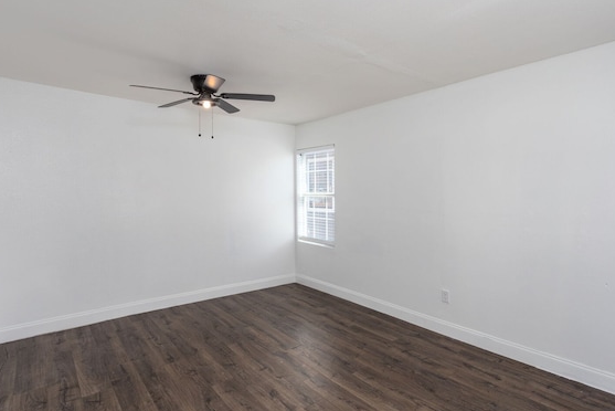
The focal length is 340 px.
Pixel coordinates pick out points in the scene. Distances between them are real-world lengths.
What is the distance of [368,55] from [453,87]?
1.13 metres

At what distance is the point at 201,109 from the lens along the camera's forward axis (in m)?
4.25

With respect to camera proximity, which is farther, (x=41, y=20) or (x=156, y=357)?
(x=156, y=357)

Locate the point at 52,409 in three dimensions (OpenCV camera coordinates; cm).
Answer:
(-166, 133, 233)

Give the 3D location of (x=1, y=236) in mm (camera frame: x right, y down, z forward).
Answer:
(-2858, 289, 3295)

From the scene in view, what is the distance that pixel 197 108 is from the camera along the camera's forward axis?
13.9ft

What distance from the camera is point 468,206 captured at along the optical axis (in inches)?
122

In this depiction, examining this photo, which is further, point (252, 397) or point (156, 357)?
point (156, 357)

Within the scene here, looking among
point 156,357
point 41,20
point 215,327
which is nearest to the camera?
point 41,20

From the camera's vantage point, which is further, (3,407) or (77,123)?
(77,123)

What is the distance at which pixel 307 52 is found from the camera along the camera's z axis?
249cm

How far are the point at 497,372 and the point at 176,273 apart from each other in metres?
3.55

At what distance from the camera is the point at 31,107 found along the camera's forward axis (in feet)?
11.1

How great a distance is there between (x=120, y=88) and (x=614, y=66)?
4.22 metres

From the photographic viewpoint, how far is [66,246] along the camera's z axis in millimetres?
3588

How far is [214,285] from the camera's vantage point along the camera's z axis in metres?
4.57

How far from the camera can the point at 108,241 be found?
3.82 m

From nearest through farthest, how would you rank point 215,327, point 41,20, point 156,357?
point 41,20 → point 156,357 → point 215,327

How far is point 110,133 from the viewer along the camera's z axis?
3.79m

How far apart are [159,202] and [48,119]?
1341 millimetres

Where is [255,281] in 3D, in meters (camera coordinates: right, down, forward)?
(-0.74, 1.08, 4.91)

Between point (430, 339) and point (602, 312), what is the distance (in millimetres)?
1366

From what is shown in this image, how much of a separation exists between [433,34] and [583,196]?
162cm
